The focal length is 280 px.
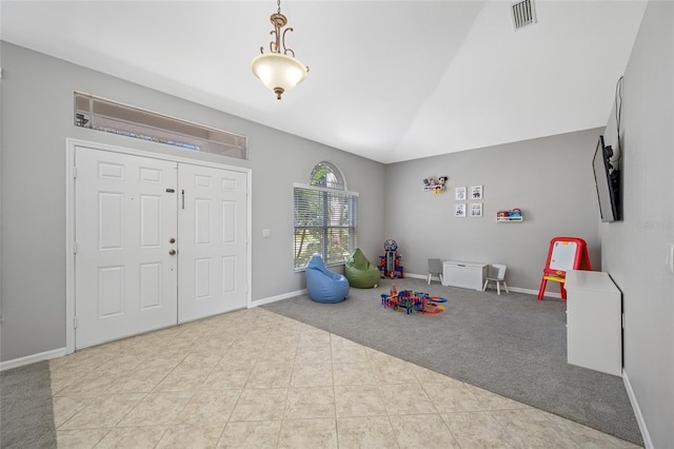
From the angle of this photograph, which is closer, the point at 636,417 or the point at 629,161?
the point at 636,417

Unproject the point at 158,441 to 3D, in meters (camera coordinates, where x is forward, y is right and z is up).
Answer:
(1.65, -1.07, -1.30)

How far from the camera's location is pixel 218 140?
399cm

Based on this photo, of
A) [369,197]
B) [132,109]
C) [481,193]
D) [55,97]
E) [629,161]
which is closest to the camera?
[629,161]

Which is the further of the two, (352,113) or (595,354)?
(352,113)

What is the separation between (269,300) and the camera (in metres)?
4.51

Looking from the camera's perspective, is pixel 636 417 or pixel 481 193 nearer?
pixel 636 417

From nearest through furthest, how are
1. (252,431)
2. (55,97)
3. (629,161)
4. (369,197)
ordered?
(252,431), (629,161), (55,97), (369,197)

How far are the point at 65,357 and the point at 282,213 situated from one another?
3.05 metres

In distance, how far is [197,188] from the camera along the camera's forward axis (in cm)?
369

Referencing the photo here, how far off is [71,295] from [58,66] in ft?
7.41

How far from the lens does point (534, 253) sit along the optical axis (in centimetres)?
508

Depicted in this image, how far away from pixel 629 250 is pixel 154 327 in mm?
4750

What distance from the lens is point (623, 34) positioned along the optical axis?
9.29ft

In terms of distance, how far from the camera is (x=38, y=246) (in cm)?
260

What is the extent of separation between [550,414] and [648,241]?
50.0 inches

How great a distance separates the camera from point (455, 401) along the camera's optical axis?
79.3 inches

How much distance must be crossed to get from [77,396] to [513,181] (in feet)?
21.6

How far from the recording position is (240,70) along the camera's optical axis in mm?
3186

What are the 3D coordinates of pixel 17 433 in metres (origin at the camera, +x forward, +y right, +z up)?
(1.71, -1.98, -1.30)

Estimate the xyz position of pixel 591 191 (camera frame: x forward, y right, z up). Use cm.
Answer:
(461, 424, 55)

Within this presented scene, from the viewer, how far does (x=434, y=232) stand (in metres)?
6.30

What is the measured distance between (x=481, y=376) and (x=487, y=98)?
154 inches
